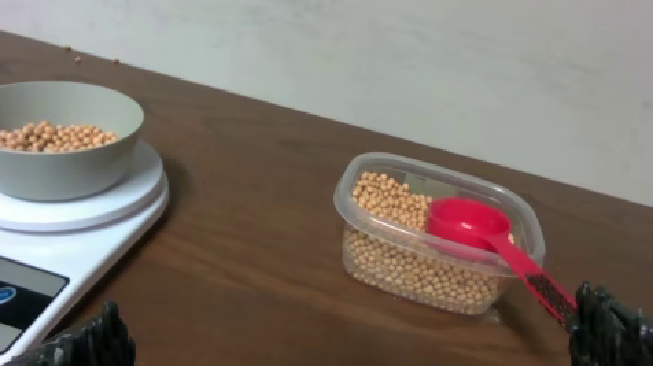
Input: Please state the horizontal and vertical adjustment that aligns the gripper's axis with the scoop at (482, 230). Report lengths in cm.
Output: right: 10.6 cm; down: 10.2 cm
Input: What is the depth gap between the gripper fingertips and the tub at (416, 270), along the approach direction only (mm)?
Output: 199 mm
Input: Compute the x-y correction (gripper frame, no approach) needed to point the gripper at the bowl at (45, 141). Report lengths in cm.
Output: left: 22.4 cm; down: 3.8 cm
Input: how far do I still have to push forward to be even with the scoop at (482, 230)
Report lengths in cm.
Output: 22.2 cm
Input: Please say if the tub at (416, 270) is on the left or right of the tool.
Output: right
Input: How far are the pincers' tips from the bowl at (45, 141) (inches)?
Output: 13.1 in
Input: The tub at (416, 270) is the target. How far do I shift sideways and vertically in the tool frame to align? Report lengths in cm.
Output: right: 5.4 cm; down: 12.2 cm
